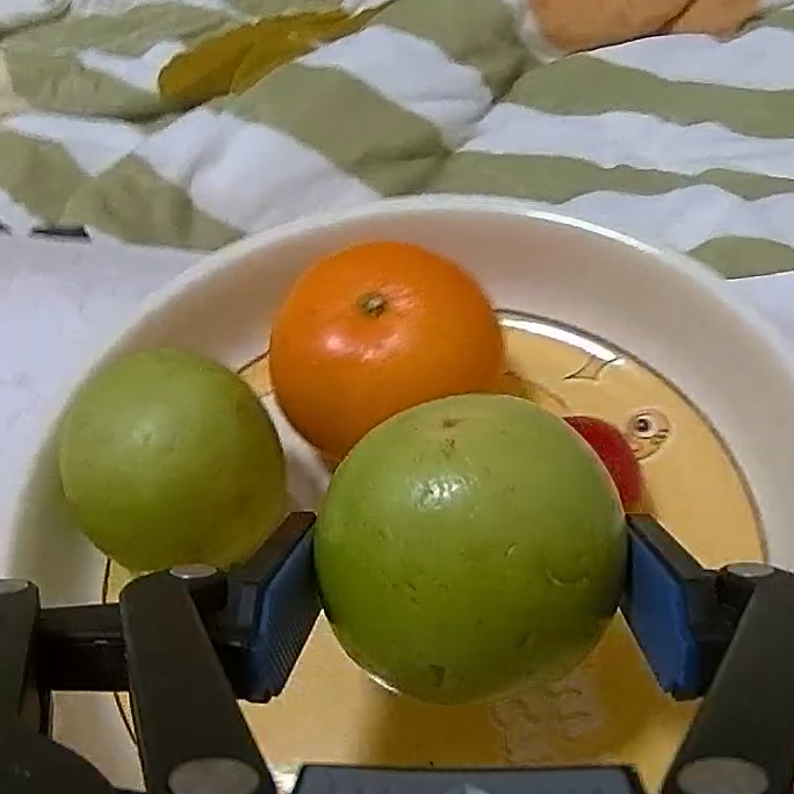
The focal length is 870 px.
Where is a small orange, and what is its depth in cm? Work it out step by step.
Position in the image: (384, 326)
Opposite edges: (272, 385), (483, 291)
Span in the image = √((483 − 272)² + (385 − 291)²) = 231 px
Real span ≈ 5.5 cm
Depth = focal length × real span / span in the image = 870 × 5.5 / 231 = 20.7 cm
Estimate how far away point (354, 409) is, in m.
0.196
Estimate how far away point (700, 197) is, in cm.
49.9
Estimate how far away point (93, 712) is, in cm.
16.4
